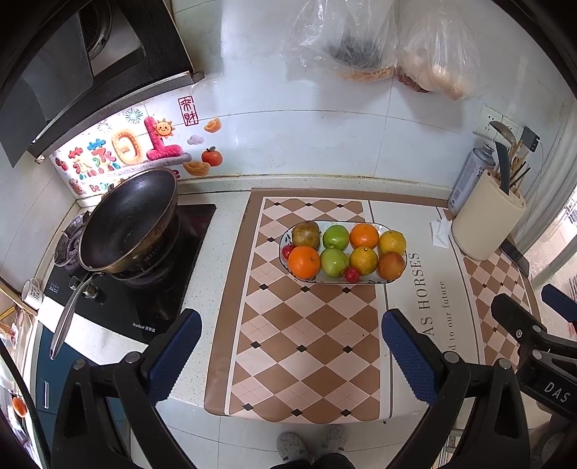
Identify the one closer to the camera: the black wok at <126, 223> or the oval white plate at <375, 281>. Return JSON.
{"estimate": "oval white plate"}
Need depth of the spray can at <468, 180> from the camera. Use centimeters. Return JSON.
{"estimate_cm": 43.8}
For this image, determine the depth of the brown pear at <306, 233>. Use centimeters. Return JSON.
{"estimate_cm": 43.2}
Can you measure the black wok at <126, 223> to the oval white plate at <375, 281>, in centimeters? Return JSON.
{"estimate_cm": 63.1}
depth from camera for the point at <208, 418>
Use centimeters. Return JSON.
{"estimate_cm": 82.8}
